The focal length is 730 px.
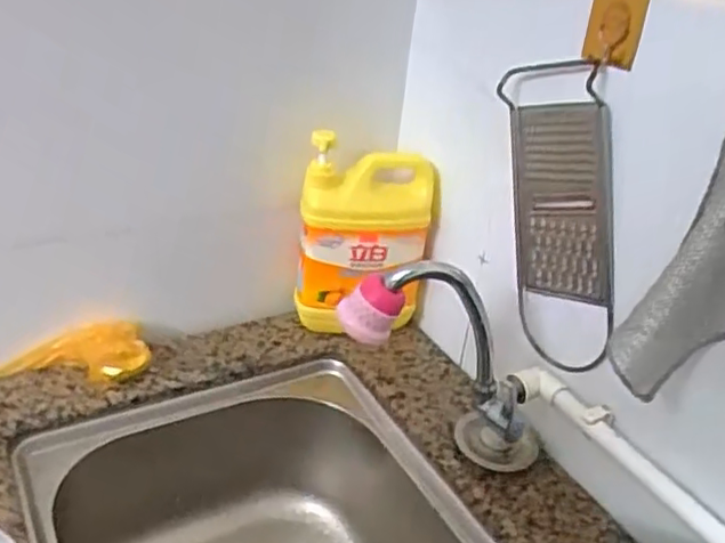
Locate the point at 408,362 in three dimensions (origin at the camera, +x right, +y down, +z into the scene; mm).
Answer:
(53, 106, 847)

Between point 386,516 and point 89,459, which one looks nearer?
point 89,459

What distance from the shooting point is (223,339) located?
87.4 centimetres

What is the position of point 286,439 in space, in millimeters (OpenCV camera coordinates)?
(-92, 203, 875)

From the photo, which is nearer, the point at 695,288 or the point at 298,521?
the point at 695,288

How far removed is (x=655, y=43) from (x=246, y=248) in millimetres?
551

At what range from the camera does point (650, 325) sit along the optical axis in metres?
0.522

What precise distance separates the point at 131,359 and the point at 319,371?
0.686 ft

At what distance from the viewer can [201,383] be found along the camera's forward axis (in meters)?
0.803

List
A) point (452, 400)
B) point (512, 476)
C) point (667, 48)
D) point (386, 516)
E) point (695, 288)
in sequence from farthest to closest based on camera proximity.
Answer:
point (386, 516), point (452, 400), point (512, 476), point (667, 48), point (695, 288)

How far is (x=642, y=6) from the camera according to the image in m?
0.557

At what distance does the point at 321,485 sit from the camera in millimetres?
901

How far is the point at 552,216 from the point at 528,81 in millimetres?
122

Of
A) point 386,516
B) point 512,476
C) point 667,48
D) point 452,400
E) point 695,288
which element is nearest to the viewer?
point 695,288

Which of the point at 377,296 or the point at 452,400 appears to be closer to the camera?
the point at 377,296

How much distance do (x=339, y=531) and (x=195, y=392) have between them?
0.248m

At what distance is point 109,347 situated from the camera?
79.5 cm

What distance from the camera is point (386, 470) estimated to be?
0.885 m

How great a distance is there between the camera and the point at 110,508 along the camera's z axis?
770mm

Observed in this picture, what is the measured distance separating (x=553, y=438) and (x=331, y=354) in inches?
11.02

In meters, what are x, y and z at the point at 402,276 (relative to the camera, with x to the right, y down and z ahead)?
(0.034, 0.004, 0.609)

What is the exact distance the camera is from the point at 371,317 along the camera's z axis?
0.590 meters

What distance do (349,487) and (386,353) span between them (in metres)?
0.177
